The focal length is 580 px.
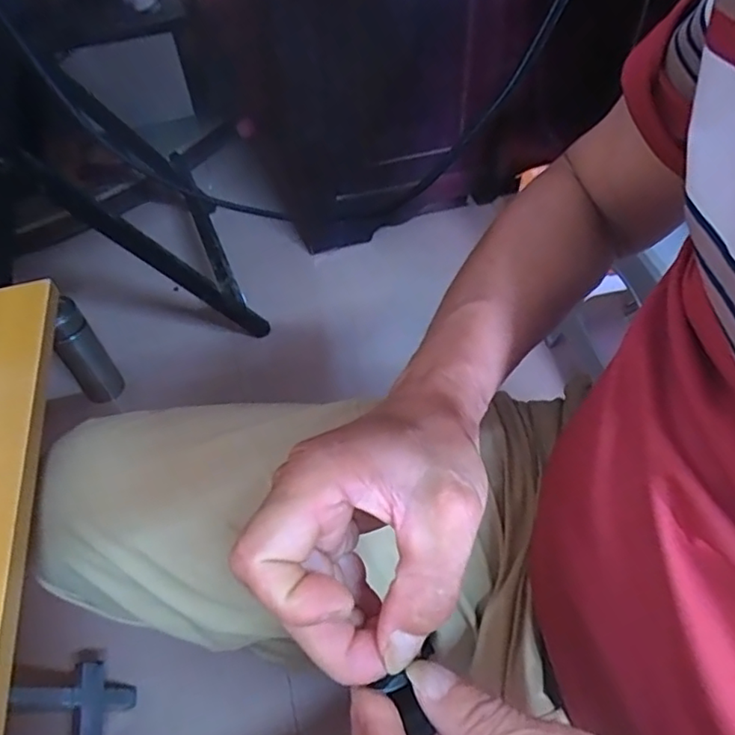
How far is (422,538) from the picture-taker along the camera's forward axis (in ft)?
0.69

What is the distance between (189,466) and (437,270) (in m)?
0.95

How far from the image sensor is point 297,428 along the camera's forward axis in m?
0.38

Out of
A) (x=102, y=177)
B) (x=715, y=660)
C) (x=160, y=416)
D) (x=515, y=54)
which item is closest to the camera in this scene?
(x=715, y=660)

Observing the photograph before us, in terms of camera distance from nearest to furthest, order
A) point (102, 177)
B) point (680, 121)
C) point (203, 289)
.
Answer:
1. point (680, 121)
2. point (203, 289)
3. point (102, 177)

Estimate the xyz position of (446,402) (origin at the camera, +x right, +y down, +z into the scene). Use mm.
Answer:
(34, 15, 256)

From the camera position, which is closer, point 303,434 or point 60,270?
point 303,434

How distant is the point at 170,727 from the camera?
0.70 m

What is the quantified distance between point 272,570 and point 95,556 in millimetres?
215

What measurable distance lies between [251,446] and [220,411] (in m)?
0.04

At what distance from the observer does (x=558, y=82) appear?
45.44 inches

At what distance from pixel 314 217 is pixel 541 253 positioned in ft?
2.69

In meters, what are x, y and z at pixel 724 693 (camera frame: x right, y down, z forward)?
(0.120, 0.110, 0.198)

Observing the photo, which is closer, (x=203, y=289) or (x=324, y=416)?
(x=324, y=416)

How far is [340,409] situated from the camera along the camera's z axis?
393 mm

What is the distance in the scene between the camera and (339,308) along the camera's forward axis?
1.18 m

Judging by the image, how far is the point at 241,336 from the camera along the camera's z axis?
1.09 meters

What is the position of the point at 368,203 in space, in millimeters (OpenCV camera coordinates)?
(3, -323, 1138)

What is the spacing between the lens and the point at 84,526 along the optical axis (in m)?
0.35

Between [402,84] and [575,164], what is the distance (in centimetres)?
69.3

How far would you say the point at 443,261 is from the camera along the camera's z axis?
124.6 centimetres

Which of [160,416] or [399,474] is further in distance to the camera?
[160,416]

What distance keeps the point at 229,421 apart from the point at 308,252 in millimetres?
854
